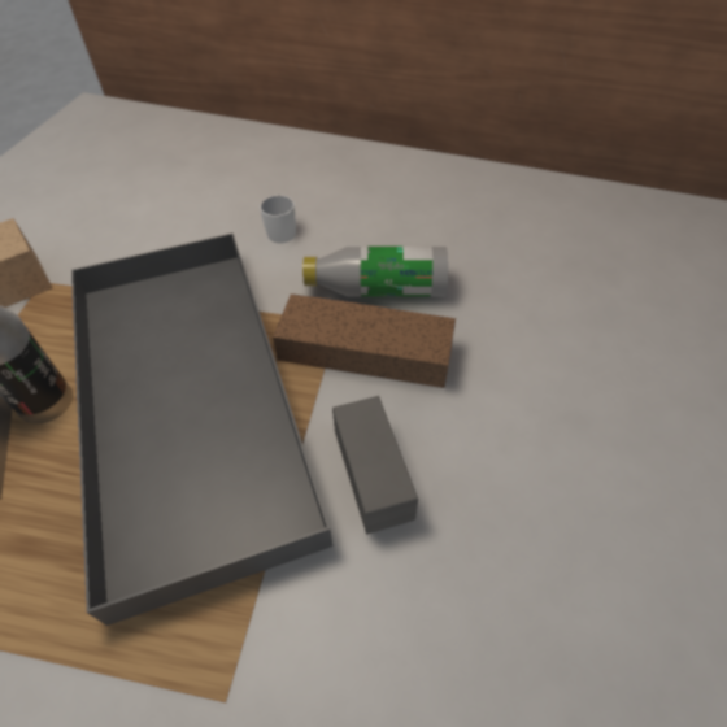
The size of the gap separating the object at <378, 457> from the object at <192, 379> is 2.6 cm.
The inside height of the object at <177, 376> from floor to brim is 3.3 cm.
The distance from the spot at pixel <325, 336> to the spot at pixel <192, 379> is 13.0 cm.
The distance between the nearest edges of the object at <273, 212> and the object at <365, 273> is 6.5 cm.
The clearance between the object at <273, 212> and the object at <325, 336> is 11.7 cm.
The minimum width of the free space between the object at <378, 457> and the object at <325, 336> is 4.5 cm.
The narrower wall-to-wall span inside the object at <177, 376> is 16.1 cm.
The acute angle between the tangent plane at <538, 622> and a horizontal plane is 0 deg.
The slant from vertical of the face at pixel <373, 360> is 1 deg.
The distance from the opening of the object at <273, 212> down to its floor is 3.7 cm.
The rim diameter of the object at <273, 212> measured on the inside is 3.6 cm.
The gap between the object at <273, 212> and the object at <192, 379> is 4.1 cm.
